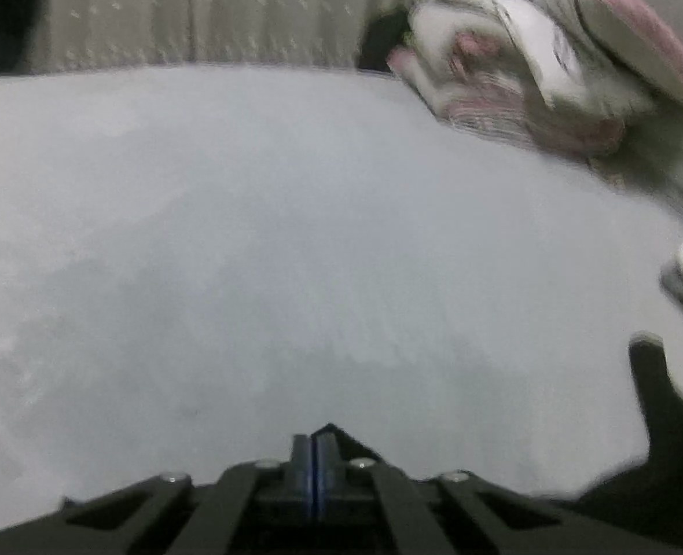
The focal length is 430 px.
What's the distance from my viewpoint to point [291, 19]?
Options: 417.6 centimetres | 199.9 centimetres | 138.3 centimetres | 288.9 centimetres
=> 199.9 centimetres
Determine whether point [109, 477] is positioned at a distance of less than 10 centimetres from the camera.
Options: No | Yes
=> No
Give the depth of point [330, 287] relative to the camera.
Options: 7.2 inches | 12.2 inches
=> 12.2 inches
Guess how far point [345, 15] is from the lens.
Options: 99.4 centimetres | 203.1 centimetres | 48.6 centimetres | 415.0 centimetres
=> 203.1 centimetres
